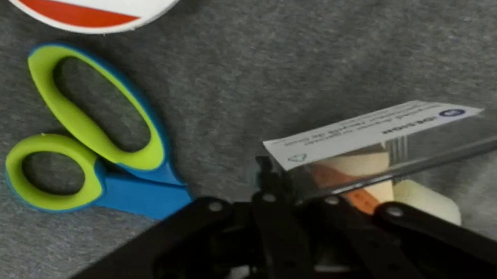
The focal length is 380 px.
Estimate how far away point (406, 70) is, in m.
0.203
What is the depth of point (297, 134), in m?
0.208
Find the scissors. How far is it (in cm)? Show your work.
Pixel: (145, 191)
Edge pixels: (96, 205), (106, 61)
Size in the image = √((106 − 96)² + (205 − 61)²) = 144 px
True size ≈ 7.5 cm
Distance from the camera = focal length × true size ÷ size in the image = 380 × 7.5 ÷ 144 = 19.8 cm
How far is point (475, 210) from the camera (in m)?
0.230
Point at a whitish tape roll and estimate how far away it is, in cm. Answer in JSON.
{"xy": [412, 194], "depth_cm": 19.6}
